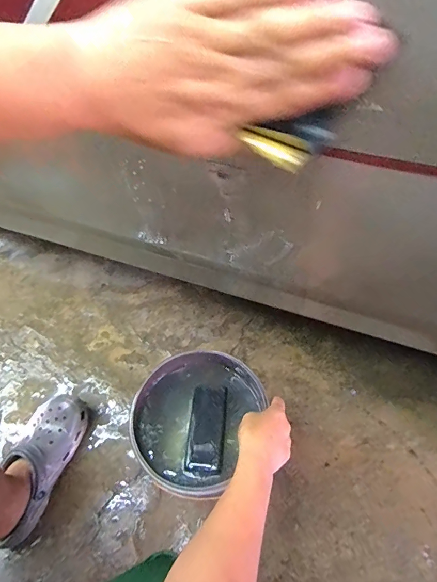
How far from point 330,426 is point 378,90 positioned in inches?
29.57

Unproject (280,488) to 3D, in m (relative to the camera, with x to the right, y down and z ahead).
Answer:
(0.127, 0.402, 0.790)

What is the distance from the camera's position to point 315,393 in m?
0.890

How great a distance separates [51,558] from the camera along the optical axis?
0.755 m

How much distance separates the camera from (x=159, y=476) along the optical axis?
63.2 centimetres

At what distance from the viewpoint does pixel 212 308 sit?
101.7 cm

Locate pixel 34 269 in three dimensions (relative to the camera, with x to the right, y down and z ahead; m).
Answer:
(-0.533, -0.064, 1.127)

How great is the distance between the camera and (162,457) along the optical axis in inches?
25.50

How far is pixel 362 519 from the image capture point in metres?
0.747

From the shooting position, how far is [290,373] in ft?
3.003

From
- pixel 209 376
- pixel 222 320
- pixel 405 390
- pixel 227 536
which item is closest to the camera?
pixel 227 536

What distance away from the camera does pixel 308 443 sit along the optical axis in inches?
32.69

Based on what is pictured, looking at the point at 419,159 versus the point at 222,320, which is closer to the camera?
the point at 419,159

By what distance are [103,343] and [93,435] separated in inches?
8.77

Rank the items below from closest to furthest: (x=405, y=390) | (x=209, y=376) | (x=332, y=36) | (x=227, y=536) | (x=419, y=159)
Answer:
(x=332, y=36) → (x=419, y=159) → (x=227, y=536) → (x=209, y=376) → (x=405, y=390)

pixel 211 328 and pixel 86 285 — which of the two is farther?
pixel 86 285

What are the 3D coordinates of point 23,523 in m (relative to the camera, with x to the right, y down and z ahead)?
(-0.376, 0.448, 0.748)

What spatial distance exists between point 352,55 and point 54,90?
7.00 inches

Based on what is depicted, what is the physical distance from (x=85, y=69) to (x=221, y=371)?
1.788 feet

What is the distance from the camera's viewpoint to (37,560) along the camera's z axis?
2.476 ft

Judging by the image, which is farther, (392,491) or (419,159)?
(392,491)

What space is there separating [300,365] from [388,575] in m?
0.421

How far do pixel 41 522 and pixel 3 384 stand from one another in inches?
13.13
